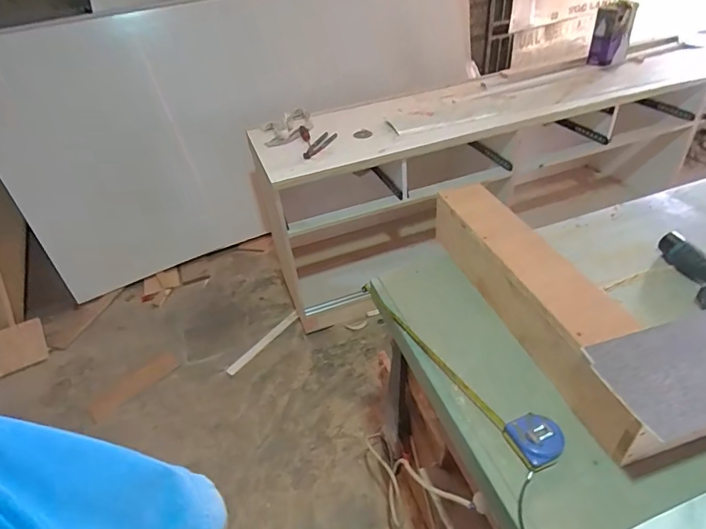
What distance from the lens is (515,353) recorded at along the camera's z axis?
29.25 inches

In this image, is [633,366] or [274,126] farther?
[274,126]

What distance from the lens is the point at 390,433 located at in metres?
1.181

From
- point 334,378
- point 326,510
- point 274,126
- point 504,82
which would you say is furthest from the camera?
point 504,82

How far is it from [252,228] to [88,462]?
1.561 meters

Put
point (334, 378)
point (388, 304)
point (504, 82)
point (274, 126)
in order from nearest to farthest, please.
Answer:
point (388, 304)
point (334, 378)
point (274, 126)
point (504, 82)

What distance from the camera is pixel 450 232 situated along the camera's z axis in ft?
3.071

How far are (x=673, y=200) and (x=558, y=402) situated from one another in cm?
74.7

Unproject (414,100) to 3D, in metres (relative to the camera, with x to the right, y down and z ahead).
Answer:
(0.298, -0.801, 2.128)

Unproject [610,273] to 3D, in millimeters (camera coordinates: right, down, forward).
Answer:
(517, 18, 877)

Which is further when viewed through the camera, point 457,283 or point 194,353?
point 194,353

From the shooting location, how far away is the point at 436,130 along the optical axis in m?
1.831

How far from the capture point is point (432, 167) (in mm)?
1823

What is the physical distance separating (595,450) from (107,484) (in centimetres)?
61.8

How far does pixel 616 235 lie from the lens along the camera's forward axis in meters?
0.983

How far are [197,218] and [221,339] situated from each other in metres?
0.667

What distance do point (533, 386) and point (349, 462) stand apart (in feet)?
3.188

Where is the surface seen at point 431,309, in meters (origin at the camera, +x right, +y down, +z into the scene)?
(0.161, 0.092, 0.893)

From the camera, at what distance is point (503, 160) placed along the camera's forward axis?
78.18 inches

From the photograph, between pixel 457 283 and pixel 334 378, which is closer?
pixel 457 283

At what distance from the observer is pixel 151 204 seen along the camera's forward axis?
1.410m

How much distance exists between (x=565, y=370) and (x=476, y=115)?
1.520 m

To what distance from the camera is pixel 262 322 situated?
2153 mm
